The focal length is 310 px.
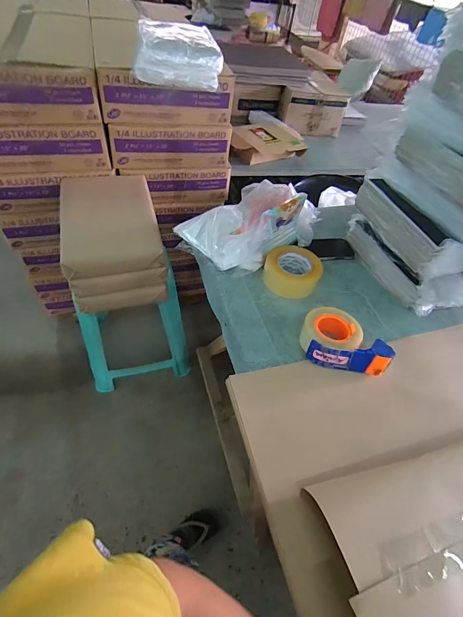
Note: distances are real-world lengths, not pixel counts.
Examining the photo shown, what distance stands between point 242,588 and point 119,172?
1.52 m

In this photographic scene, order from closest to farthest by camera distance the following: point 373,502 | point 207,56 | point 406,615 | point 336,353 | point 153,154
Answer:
point 406,615, point 373,502, point 336,353, point 207,56, point 153,154

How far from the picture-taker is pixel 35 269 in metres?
1.26

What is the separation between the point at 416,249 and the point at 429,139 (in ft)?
0.70

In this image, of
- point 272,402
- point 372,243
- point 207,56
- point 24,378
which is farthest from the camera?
point 24,378

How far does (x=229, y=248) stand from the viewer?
73.1 cm

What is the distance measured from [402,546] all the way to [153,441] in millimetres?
1116

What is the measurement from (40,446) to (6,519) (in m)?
0.25

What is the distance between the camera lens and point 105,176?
1055 millimetres

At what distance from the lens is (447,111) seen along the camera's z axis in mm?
563

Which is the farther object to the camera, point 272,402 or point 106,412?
point 106,412

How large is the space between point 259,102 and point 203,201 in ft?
2.66

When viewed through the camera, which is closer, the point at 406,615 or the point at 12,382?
the point at 406,615

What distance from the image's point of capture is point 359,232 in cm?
82.4

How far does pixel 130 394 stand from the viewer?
1383 mm

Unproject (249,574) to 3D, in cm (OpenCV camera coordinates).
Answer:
(6.3, 94.1, 108.3)

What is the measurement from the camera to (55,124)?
92.7cm

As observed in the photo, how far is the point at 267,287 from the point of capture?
2.375 feet

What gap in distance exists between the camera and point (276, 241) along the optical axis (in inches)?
31.21

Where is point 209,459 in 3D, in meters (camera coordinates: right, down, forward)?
(-0.091, 0.620, 1.257)

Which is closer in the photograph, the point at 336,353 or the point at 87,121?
the point at 336,353

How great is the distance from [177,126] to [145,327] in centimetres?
76.5

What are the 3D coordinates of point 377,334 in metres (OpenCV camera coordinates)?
(0.319, 0.057, 0.666)
